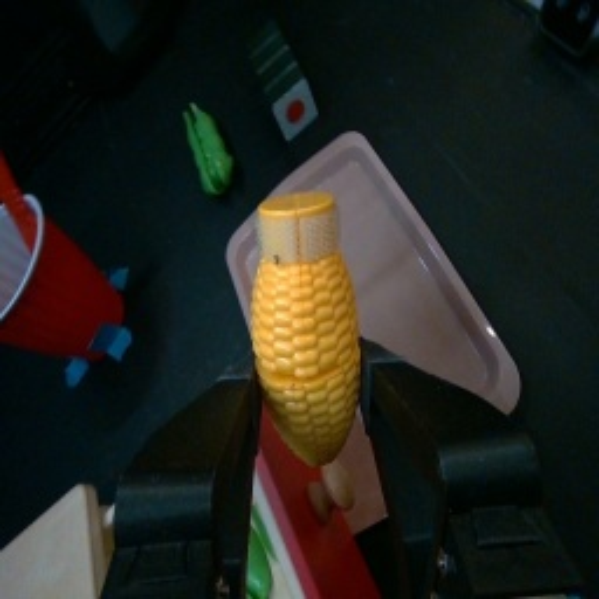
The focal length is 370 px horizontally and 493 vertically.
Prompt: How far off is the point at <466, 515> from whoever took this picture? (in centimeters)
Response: 7.2 centimeters.

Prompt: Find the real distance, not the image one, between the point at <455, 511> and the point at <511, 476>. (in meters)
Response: 0.012 meters.

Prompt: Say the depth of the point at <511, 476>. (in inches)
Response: 2.8 inches.

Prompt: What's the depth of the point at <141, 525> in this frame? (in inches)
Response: 2.7 inches.

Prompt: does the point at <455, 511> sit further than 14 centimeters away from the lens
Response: No.

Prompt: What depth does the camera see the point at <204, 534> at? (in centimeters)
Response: 7.0 centimeters.

